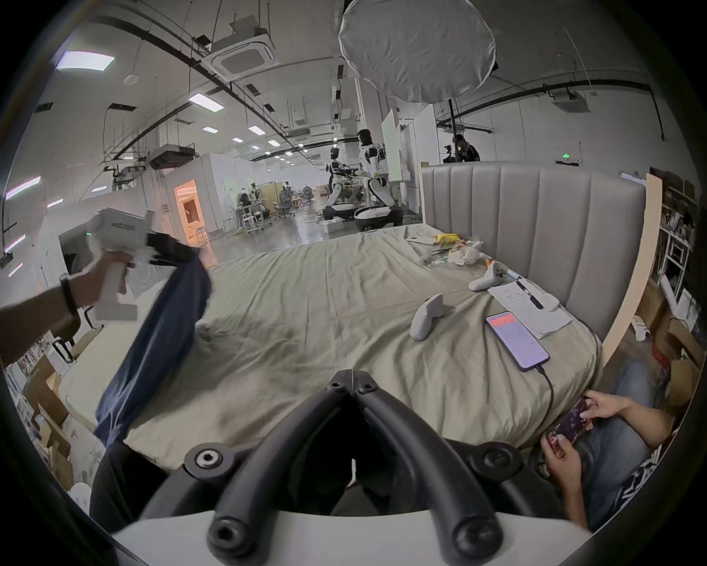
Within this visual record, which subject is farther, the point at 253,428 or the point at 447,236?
the point at 447,236

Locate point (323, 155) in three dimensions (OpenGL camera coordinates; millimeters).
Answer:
(-1067, 4583, -6561)

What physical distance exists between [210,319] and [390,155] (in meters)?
4.298

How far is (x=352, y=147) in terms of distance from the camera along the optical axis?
6459mm

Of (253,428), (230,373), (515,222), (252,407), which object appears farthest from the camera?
(515,222)

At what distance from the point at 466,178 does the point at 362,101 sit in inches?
239.98

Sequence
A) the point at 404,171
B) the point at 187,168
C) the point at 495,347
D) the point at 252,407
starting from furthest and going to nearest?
1. the point at 187,168
2. the point at 404,171
3. the point at 495,347
4. the point at 252,407

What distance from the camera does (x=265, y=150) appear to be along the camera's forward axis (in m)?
6.372

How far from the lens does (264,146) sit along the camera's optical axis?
6.248 metres

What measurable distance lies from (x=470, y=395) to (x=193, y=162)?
8640 millimetres

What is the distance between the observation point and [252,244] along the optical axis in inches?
157.69

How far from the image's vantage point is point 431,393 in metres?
0.286

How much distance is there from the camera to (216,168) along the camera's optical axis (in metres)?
5.460

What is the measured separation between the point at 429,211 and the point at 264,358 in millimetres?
1098

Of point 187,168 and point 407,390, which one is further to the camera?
point 187,168

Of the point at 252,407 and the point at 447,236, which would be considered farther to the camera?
the point at 447,236

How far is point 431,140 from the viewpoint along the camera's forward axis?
227.7 cm

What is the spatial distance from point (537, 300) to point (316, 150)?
313.46 inches

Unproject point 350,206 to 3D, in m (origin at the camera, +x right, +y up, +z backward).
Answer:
(-0.058, 1.559, -4.053)

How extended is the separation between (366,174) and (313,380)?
2878 millimetres

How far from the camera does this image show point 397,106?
491.2 centimetres

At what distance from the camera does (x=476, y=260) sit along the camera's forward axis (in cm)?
63.6

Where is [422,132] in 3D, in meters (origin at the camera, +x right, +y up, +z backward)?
(1.040, 2.289, -2.524)
